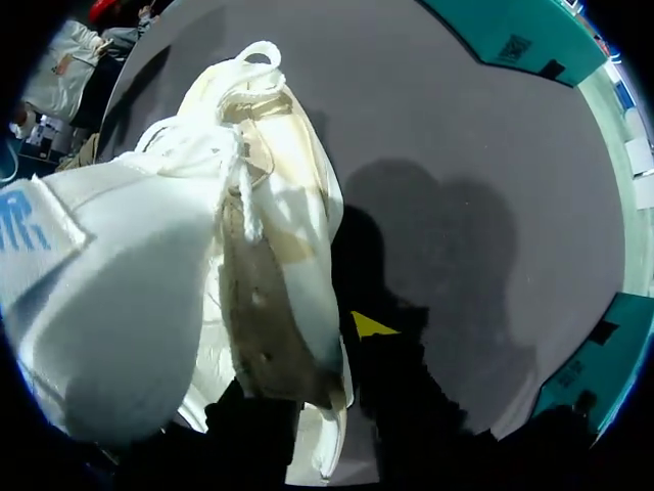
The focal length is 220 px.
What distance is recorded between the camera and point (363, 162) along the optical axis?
15.0 cm

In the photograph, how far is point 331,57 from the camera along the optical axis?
0.508 ft

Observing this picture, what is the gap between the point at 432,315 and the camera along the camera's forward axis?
14.2cm

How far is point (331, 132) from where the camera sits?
6.01 inches

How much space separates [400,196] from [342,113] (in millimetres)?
80

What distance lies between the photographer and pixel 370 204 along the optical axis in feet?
0.49

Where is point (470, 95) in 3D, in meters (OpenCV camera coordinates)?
(0.131, -0.132, 0.141)

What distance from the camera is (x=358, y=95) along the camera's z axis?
15.1 centimetres

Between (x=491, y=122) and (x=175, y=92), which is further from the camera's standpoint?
(x=175, y=92)

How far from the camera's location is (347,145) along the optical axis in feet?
0.50

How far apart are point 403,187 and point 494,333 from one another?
150 mm

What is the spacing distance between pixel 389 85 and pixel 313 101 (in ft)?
0.22

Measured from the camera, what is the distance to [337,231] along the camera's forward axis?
150mm

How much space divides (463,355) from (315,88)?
0.852 feet

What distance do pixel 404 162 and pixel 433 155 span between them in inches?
1.01

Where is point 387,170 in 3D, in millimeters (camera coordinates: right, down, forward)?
(40, -47, 148)

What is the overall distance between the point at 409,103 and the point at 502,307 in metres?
0.19

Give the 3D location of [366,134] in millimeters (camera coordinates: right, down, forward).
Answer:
(26, -76, 150)

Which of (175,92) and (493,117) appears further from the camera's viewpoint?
(175,92)

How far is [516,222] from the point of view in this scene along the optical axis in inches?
5.33

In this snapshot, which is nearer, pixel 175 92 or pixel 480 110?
pixel 480 110
